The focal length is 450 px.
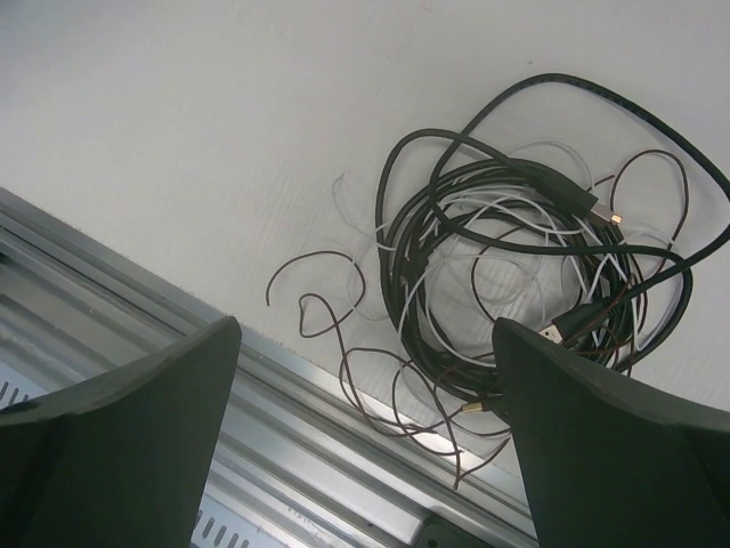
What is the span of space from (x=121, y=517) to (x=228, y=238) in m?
0.279

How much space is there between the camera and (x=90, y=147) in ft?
1.204

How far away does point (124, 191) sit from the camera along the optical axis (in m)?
0.360

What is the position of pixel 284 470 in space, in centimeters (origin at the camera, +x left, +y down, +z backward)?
(6.1, 14.2, -33.0)

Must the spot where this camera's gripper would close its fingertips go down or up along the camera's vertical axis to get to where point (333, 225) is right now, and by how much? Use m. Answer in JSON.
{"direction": "up", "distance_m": 0.058}

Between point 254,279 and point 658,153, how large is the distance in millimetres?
293

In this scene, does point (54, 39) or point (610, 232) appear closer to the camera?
point (610, 232)

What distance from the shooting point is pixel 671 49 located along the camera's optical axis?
0.292 meters

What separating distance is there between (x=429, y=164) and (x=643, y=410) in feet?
0.865

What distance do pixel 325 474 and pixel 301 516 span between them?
3.6 cm

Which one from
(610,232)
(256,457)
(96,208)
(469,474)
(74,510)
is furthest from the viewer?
(96,208)

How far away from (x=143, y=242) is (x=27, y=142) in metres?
0.144

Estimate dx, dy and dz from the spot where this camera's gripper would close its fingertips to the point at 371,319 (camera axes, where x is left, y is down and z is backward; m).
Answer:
(-0.005, 0.010, -0.171)

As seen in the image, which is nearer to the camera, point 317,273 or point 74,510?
point 74,510

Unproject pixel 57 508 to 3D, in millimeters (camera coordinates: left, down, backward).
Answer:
(46, 34, -66)

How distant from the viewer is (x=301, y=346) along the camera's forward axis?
0.331 meters

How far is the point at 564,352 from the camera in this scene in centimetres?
11.0

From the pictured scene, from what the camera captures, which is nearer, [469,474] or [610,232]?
[610,232]

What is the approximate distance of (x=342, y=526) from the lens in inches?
12.63

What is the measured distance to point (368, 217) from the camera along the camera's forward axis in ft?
1.060

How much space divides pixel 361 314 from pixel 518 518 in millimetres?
178

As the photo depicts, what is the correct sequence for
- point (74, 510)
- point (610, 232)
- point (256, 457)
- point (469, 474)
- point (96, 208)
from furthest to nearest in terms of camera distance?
1. point (96, 208)
2. point (256, 457)
3. point (469, 474)
4. point (610, 232)
5. point (74, 510)

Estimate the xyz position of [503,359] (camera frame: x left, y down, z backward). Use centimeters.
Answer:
(-4.3, 2.5, -13.9)

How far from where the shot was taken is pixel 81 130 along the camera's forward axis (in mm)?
369

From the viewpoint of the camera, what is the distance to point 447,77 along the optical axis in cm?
31.6

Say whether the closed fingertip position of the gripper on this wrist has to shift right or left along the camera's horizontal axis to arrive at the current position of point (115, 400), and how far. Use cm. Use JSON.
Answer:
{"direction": "left", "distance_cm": 4.4}

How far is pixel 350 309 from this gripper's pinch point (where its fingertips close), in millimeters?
172
